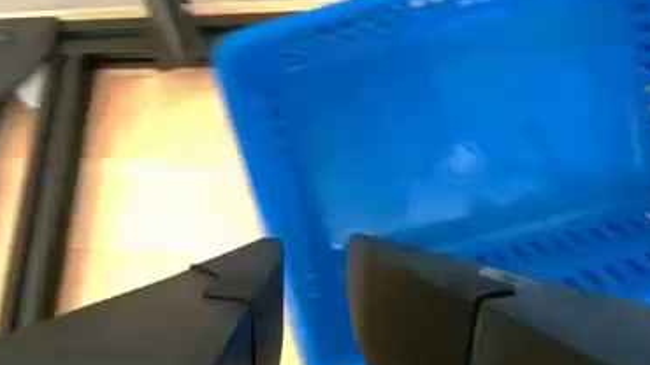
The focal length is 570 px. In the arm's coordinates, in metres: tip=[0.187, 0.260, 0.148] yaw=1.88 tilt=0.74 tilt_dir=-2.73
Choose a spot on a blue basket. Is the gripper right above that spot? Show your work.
Blue basket: at (522, 114)
Going straight down, the gripper lands at: (313, 320)
Error right in the image ≈ 0.083 m
Error up in the image ≈ 0.078 m
Image right, in the arm's axes = (cos(yaw), sin(yaw)) = (cos(1.88), sin(1.88)) = (-0.304, 0.953)
Image up, in the arm's axes = (-sin(yaw), cos(yaw)) = (-0.953, -0.304)
Move = error right × image right + error up × image up = 0.083 × (-0.304, 0.953) + 0.078 × (-0.953, -0.304) = (-0.100, 0.055) m
New position = tip + move = (0.187, 0.260) + (-0.100, 0.055) = (0.087, 0.315) m
Distance to move = √((-0.100)² + 0.055²) = 0.114 m
Lined up (within 0.02 m)? 0.114 ≥ 0.02, so no
